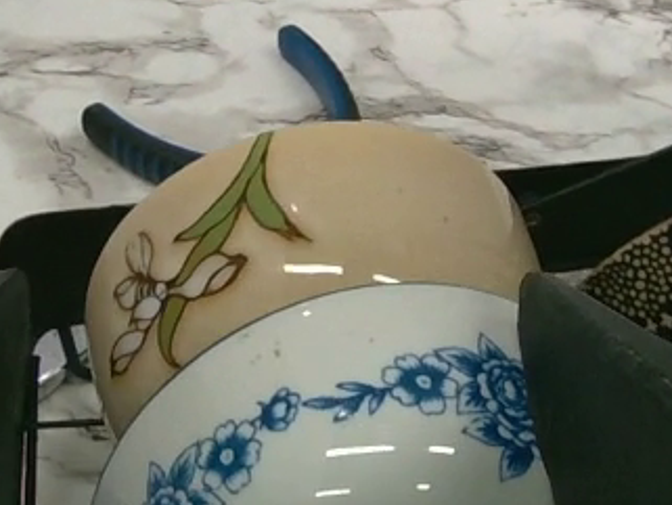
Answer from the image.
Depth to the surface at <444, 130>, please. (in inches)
Looks like 13.3 in.

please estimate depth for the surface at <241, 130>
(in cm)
Approximately 33.2 cm.

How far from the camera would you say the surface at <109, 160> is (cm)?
Roughly 31.8 cm.

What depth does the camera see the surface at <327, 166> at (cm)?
15.6 cm, roughly.

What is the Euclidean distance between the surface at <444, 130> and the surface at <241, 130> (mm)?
The distance is about 83 mm.

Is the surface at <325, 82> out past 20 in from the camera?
No.

